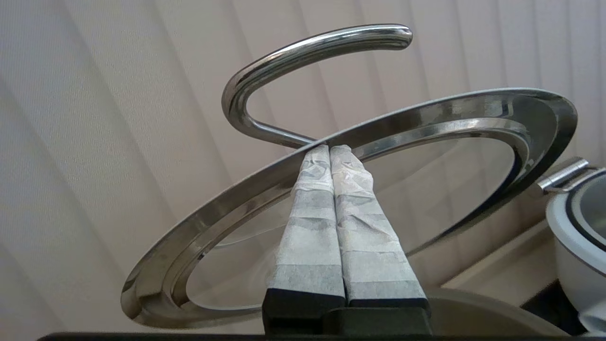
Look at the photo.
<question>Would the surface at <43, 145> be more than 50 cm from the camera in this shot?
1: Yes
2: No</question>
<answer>2</answer>
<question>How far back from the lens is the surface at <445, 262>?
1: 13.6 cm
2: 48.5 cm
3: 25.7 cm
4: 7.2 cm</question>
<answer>2</answer>
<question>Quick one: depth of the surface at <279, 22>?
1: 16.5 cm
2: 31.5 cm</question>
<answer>2</answer>
